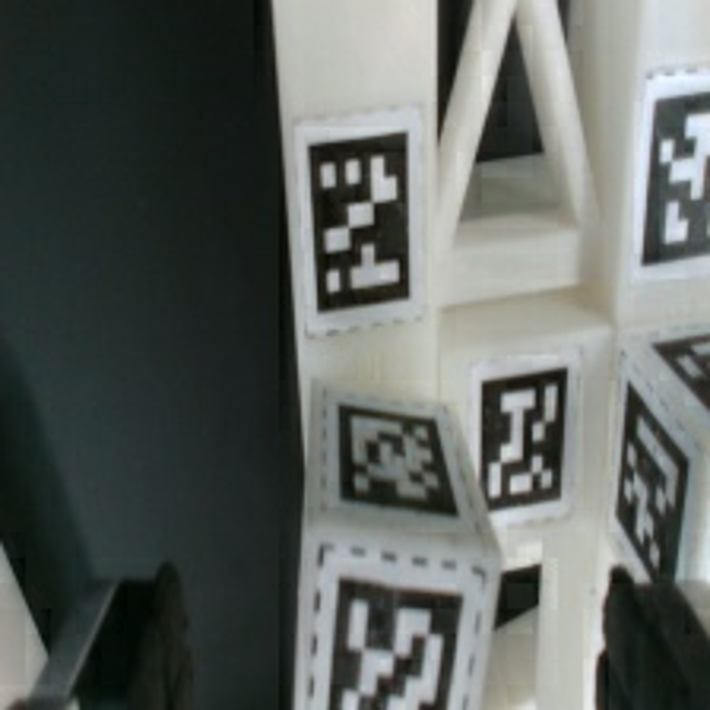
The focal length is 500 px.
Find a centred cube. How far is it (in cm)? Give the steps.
Pixel: (400, 556)
Edge pixels: (302, 547), (498, 558)
Apparent size = √((498 − 302)² + (558 − 547)²) = 196 px
Real size ≈ 3.2 cm
Distance from the camera = focal length × real size ÷ apparent size = 500 × 3.2 ÷ 196 = 8.2 cm
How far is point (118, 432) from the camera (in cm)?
21.9
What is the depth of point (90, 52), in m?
0.185
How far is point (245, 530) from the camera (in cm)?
23.5
